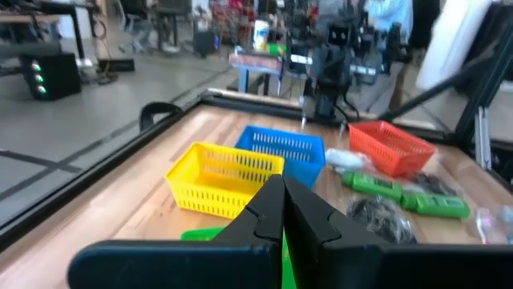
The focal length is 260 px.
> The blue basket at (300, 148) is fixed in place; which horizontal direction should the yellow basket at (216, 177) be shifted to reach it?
right
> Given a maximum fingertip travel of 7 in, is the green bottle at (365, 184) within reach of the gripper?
No
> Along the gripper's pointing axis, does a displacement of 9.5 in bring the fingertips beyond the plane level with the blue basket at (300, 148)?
No
